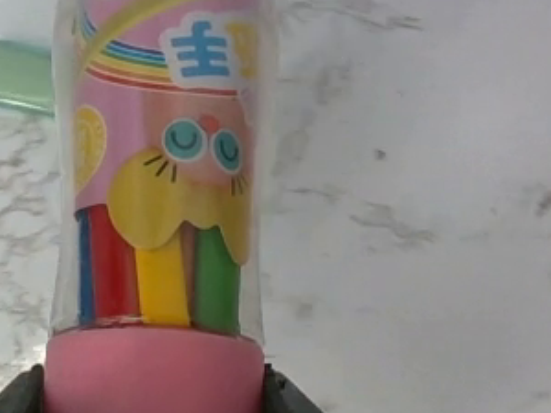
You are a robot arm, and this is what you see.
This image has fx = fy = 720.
camera range to the surface at x=206, y=28:
0.144 meters
the surface at x=223, y=285 range from camera:
0.130 meters
range to the surface at x=138, y=83:
0.137 meters
measured depth of the surface at x=17, y=232:
0.306 meters
the surface at x=281, y=265 or the surface at x=109, y=397 farther away:
the surface at x=281, y=265
estimated depth of the surface at x=228, y=125:
0.140 meters
